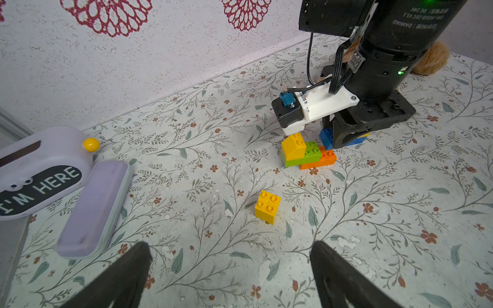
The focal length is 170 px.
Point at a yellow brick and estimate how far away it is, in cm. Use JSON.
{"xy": [267, 202], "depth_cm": 26.9}
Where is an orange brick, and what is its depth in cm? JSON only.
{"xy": [329, 157], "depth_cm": 31.0}
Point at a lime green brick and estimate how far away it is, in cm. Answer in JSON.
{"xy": [312, 153], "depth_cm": 29.5}
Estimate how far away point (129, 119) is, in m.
0.502
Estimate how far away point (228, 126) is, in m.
0.429
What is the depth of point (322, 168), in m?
0.324
